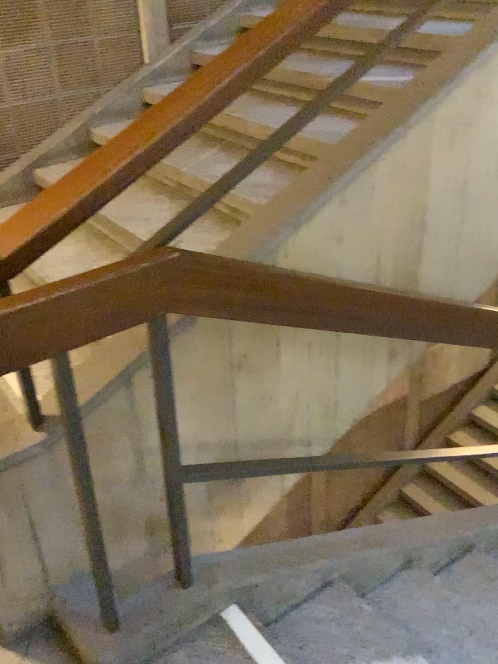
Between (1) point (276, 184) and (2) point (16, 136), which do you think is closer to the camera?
(1) point (276, 184)

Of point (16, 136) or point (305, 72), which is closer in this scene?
point (305, 72)

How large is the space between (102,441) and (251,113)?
181cm

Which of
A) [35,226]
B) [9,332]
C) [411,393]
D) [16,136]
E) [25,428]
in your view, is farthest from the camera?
[16,136]

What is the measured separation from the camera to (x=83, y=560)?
5.35ft

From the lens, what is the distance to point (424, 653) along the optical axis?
1.84 m

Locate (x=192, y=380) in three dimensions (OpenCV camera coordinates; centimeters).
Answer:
(-13, 12, 164)

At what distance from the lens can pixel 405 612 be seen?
1.97 m

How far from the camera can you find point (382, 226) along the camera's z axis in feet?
5.95

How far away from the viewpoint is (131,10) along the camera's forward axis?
137 inches

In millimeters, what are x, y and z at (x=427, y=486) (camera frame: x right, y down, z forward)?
(627, 541, 2447)

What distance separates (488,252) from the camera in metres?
2.20

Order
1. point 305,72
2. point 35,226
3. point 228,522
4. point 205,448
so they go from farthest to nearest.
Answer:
point 305,72
point 228,522
point 205,448
point 35,226

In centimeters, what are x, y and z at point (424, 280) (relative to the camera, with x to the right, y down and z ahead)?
(52, -15, 202)

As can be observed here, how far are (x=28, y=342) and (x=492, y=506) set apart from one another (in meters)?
1.93

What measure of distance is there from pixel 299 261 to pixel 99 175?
57 centimetres

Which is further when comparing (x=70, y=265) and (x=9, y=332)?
(x=70, y=265)

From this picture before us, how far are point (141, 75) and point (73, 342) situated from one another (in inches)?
102

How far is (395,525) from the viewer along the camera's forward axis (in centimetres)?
216

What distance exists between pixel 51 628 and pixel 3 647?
11 centimetres

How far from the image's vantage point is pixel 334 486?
229cm

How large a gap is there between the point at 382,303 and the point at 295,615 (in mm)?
847

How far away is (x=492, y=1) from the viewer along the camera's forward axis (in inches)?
96.2
